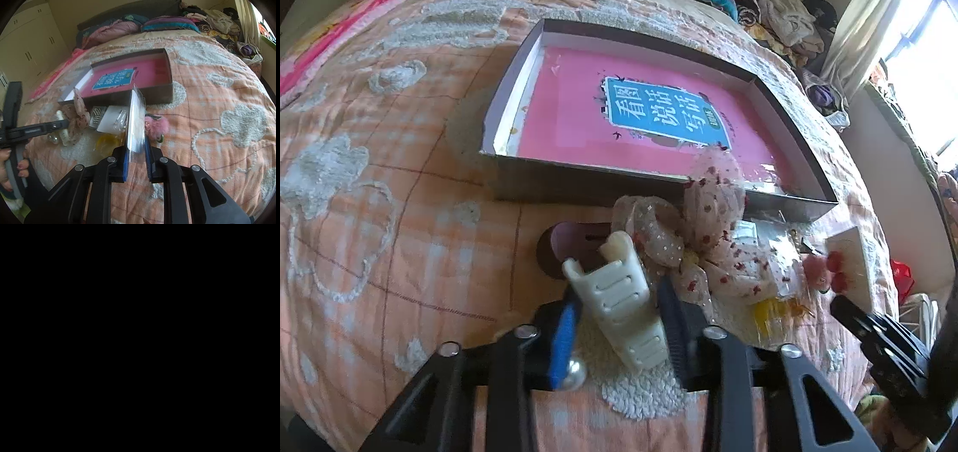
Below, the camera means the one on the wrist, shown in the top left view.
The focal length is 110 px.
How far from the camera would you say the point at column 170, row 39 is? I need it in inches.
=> 19.7 inches
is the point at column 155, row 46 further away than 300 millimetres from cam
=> Yes
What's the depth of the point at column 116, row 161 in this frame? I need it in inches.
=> 2.9 inches
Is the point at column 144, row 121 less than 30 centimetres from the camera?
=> Yes
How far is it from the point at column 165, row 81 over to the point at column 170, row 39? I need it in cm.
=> 48.2 centimetres
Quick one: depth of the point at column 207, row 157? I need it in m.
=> 0.113 metres
